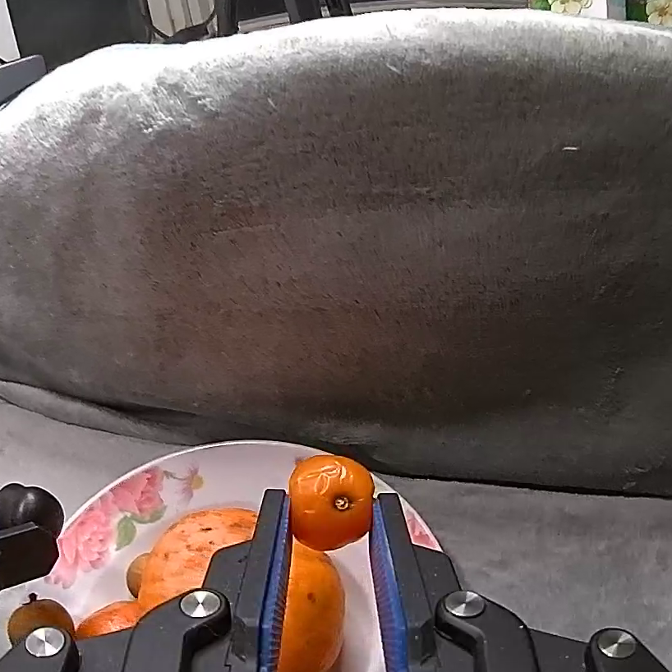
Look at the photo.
How wide does the hand have to open to take the small orange fruit at [332, 489]?
1.9 cm
camera to the small orange fruit at [332, 489] distance pls
11.5 cm
How far would I have to move to get from the white plate at [131, 511] to the small orange fruit at [332, 489] in a straight line?
14.1 cm
